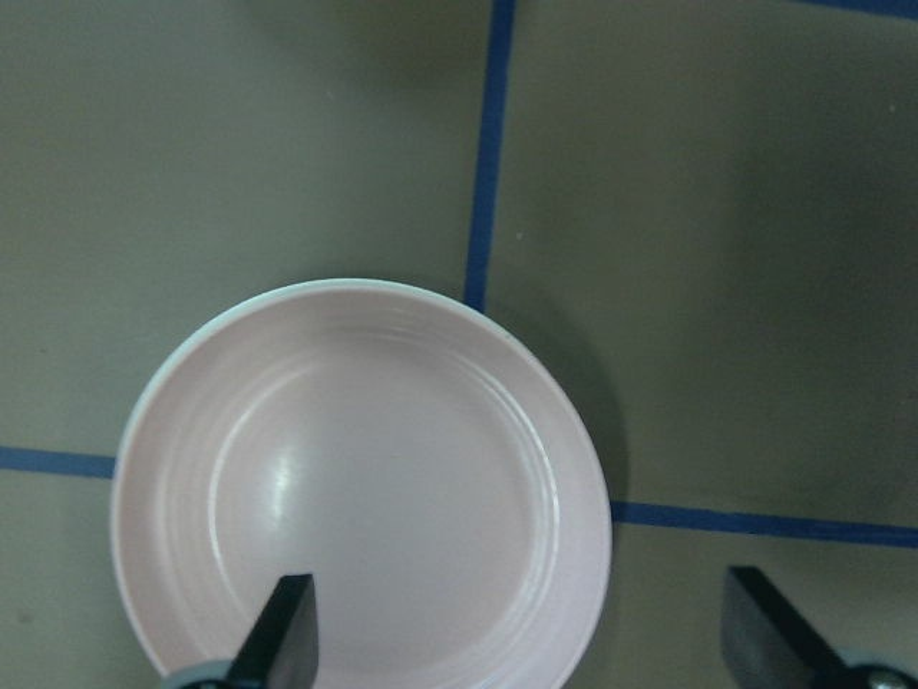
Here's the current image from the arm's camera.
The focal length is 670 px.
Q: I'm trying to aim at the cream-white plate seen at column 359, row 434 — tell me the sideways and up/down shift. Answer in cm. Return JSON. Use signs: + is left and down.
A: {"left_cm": 6.0, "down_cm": -0.3}
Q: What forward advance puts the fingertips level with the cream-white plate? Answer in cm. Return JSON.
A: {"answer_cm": 13.7}
